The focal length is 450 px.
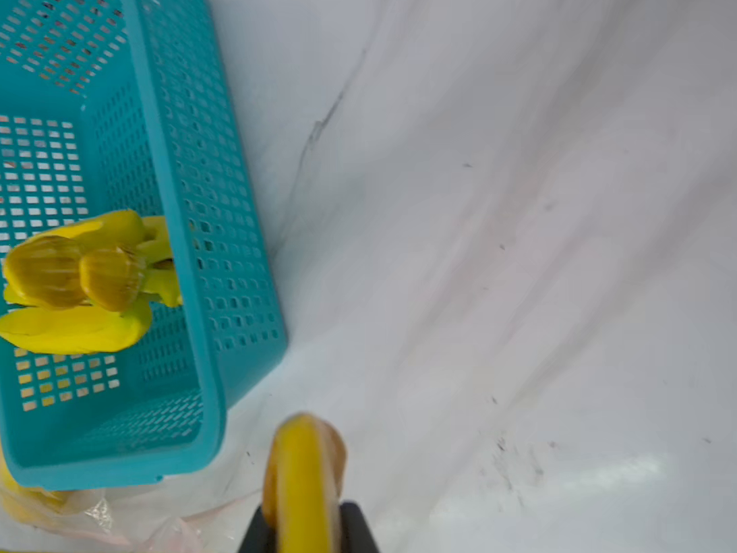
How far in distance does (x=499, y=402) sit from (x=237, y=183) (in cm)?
20.3

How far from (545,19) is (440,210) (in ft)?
0.32

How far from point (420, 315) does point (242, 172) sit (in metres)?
0.15

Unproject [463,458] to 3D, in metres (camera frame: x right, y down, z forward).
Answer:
(0.050, 0.094, 0.259)

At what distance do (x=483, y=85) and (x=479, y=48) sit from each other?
1.8cm

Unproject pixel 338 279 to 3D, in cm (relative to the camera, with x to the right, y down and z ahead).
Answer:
(-2.2, 0.2, 29.1)

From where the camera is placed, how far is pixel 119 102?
395 millimetres

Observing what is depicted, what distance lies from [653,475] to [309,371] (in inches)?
7.36

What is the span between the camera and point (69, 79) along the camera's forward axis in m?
0.39

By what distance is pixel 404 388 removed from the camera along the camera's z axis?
0.898 ft

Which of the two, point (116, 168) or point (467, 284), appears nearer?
point (467, 284)

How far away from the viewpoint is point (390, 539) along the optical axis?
281mm

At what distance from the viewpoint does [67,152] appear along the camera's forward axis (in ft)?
1.32

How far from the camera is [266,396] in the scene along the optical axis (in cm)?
32.2

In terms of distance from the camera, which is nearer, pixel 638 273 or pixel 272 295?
pixel 638 273

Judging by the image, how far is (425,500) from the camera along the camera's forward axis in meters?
0.27

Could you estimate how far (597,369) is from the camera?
0.23m

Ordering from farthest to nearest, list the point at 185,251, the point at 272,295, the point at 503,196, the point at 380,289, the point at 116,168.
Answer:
the point at 116,168 → the point at 272,295 → the point at 380,289 → the point at 503,196 → the point at 185,251

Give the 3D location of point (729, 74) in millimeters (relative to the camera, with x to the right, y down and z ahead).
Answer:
(143, -76, 205)

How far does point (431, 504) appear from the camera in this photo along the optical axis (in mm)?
269

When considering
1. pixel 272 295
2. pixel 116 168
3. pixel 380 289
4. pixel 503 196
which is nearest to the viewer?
pixel 503 196

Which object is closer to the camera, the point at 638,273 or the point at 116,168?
the point at 638,273

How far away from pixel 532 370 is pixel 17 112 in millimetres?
467
